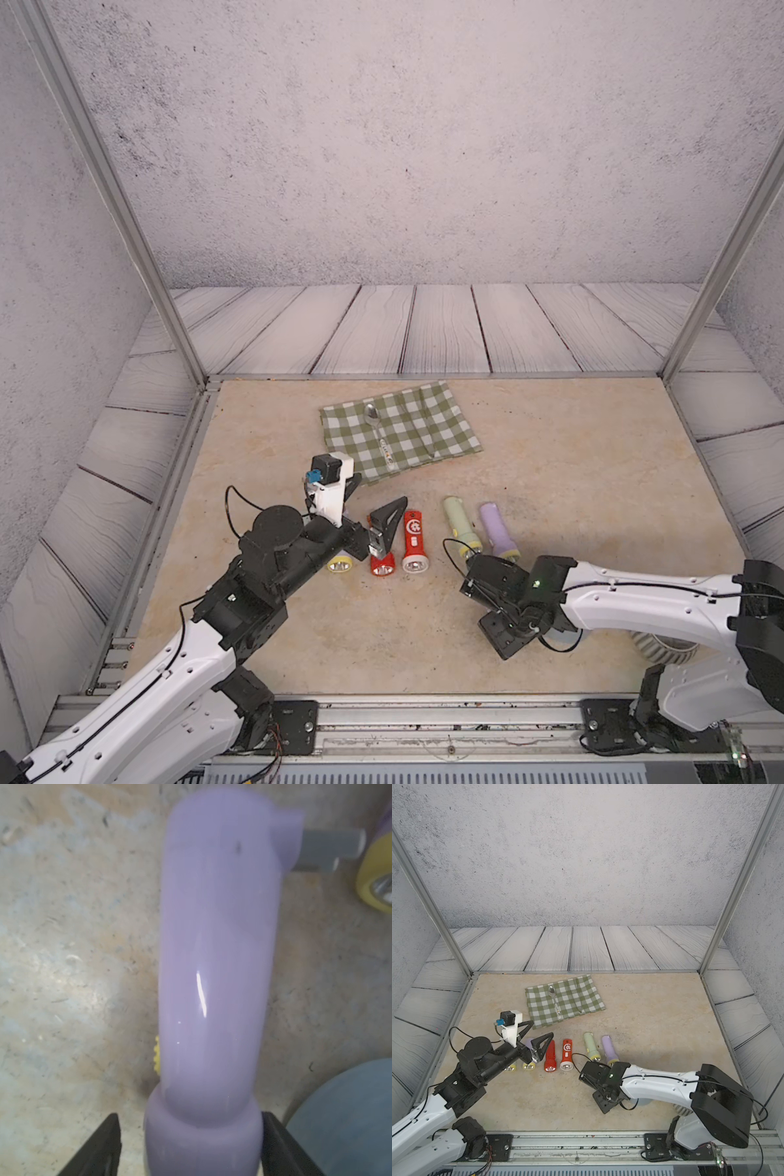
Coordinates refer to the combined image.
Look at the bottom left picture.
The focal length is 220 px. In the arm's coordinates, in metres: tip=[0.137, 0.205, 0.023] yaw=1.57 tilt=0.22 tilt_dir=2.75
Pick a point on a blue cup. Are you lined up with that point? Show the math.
Blue cup: at (391, 1123)
Where the gripper would land: (191, 1094)
Offset right in the picture ≈ 0.078 m
Offset up in the picture ≈ 0.004 m
Picture right, in the arm's axes = (cos(yaw), sin(yaw)) = (cos(1.57), sin(1.57)) = (0.001, 1.000)
Picture up, in the arm's axes = (-sin(yaw), cos(yaw)) = (-1.000, 0.001)
Move = offset right · picture right + offset up · picture up = 0.078 · (0.001, 1.000) + 0.004 · (-1.000, 0.001) = (-0.004, 0.078) m
Target = tip + move = (0.137, 0.205) + (-0.004, 0.078) = (0.133, 0.283) m
Length of the move = √((-0.004)² + 0.078²) = 0.078 m
Lined up (within 0.02 m)? 0.078 ≥ 0.02, so no
